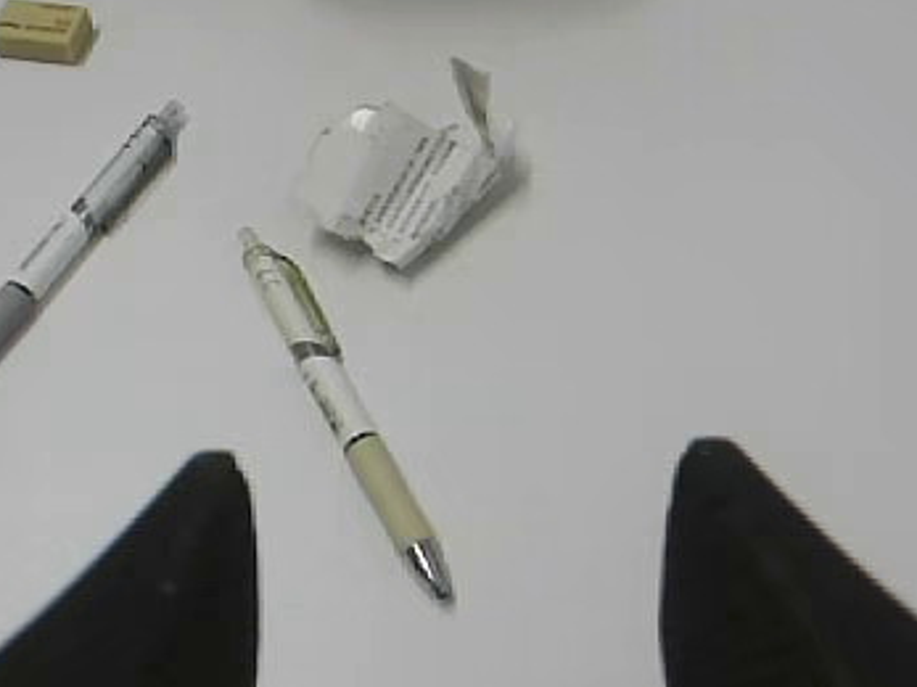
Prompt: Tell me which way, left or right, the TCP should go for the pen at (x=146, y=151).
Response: My answer: left.

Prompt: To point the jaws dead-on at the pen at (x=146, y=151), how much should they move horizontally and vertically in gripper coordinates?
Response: Shift 105 mm left and 74 mm down.

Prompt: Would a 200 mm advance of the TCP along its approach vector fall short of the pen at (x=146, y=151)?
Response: Yes

